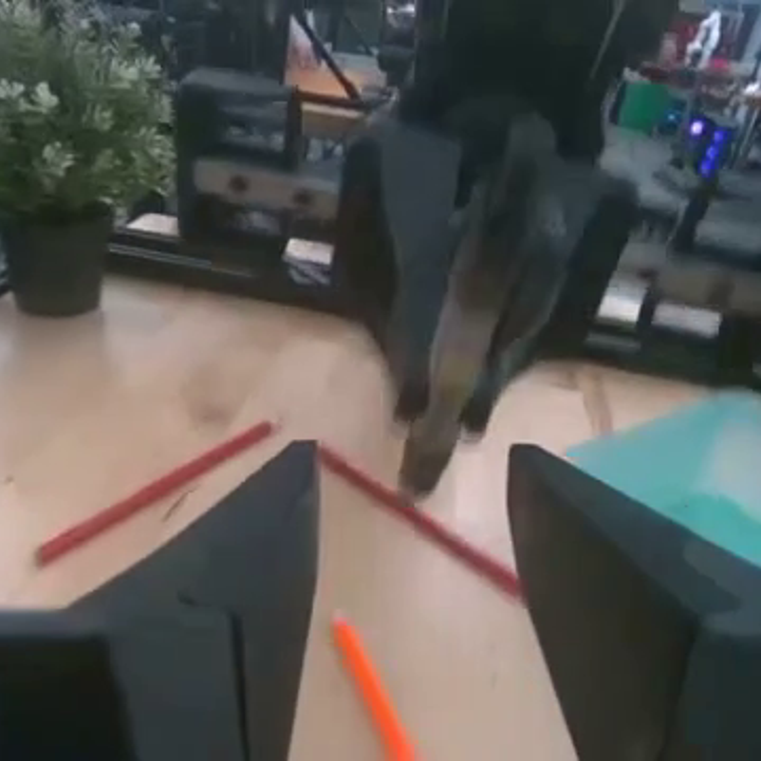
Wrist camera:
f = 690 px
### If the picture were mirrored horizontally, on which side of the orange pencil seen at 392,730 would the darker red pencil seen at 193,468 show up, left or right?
Right.

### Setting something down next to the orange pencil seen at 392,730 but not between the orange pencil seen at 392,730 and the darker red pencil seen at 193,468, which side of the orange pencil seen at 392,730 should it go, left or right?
Right.

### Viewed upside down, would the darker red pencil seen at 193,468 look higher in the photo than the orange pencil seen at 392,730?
No.

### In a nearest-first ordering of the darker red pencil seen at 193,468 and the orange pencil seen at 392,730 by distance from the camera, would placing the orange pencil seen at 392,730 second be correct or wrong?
Wrong.

